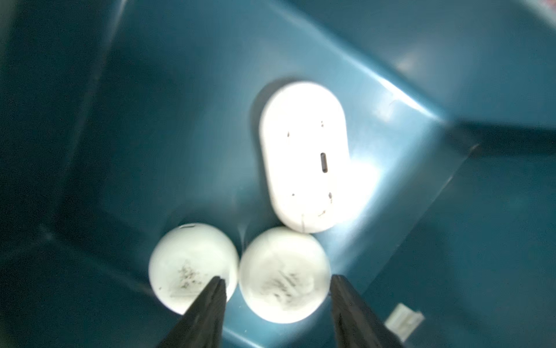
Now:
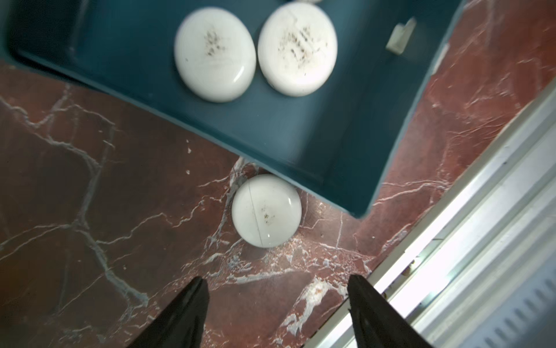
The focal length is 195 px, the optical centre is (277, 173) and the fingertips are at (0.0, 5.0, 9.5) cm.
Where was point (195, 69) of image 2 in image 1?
[168, 297]
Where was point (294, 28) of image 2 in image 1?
[280, 275]
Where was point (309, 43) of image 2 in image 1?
[297, 289]
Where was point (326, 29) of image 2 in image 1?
[318, 272]
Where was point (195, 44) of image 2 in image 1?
[169, 276]
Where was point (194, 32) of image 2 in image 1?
[168, 265]
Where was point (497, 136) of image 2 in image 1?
out of view
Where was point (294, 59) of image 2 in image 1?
[279, 303]
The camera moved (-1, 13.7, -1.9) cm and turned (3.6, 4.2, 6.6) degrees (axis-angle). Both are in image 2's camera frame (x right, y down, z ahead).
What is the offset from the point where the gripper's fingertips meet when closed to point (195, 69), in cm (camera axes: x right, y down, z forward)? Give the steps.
In image 1: (168, 297)
Lens distortion: small
With the camera's turn undone = (168, 297) rotated by (-3.6, -4.2, -6.6) degrees = (160, 335)
Shift in y = 335 − 69 = 266 px
Pixels from centre = 335 − 173 = 162 px
Depth = (focal length × move down − pixels from centre × move ahead) / shift = (195 × 13.7 − 162 × (-1.9)) / 266 = (2671.5 − (-307.8)) / 266 = 2979.3 / 266 = 11.2 cm
Right of the camera ≈ -4.7 cm
Down from the camera ≈ -5.6 cm
Offset = (right, down, depth) − fingertips = (-4.7, -5.6, 11.2) − (0.0, 5.0, 9.5) = (-4.7, -10.6, 1.7) cm
Would the fingertips close on that exact spot? no
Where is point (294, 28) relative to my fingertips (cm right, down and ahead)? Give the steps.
In image 1: (280, 275)
Lens distortion: small
With the camera's turn undone = (280, 275) rotated by (-3.6, -4.2, -6.6) degrees = (278, 291)
Shift in y = 291 − 28 = 263 px
Pixels from centre = 291 − 173 = 118 px
Depth = (focal length × move down − pixels from centre × move ahead) / shift = (195 × 13.7 − 118 × (-1.9)) / 263 = (2671.5 − (-224.2)) / 263 = 2895.7 / 263 = 11.0 cm
Right of the camera ≈ 1.0 cm
Down from the camera ≈ -7.6 cm
Offset = (right, down, depth) − fingertips = (1.0, -7.6, 11.0) − (0.0, 5.0, 9.5) = (1.0, -12.6, 1.5) cm
Would the fingertips close on that exact spot? no
